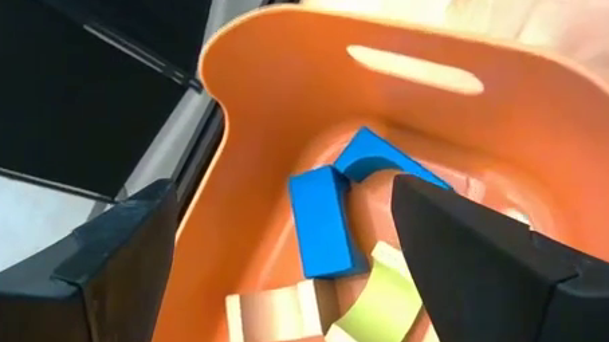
Projected onto the approach axis, the distance from the fingertips to the blue arch block @ (333, 259) comes to one hundred one millimetres.
To bring the tool in line with the blue arch block @ (333, 259), nudge it right.
Viewed through the wrist-mounted camera, the blue arch block @ (333, 259) is displaced vertically from the gripper's boresight by ninety-two millimetres down.
